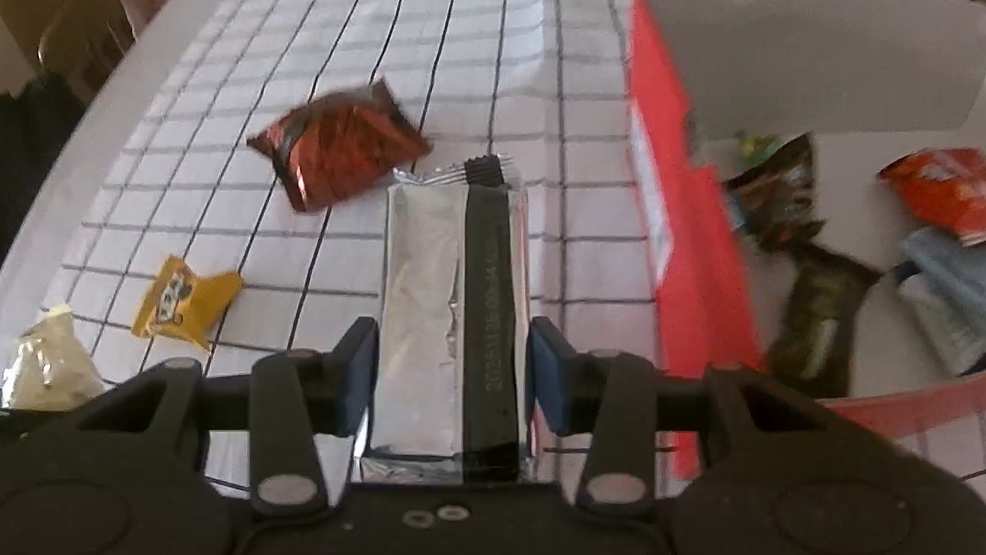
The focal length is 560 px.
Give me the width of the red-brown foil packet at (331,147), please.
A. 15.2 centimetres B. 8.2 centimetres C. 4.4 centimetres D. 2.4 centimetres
B
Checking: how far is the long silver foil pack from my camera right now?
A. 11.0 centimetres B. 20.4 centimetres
A
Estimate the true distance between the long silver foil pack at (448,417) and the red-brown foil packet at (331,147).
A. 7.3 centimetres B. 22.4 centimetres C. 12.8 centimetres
B
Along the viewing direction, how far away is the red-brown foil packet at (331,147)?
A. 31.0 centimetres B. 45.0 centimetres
A
